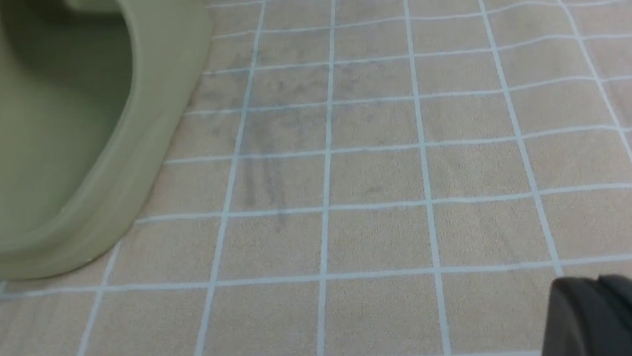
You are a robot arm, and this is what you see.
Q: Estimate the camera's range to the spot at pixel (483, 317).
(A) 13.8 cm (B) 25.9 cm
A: B
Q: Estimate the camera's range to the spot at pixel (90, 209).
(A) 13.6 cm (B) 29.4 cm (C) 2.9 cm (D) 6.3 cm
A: B
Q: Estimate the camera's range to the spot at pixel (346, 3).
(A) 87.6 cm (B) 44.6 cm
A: B
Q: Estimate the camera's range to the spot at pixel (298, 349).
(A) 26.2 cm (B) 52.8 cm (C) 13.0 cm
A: A
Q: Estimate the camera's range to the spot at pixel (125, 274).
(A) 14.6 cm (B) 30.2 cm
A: B
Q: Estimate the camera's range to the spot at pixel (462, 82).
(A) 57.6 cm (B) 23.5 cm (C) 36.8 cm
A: C
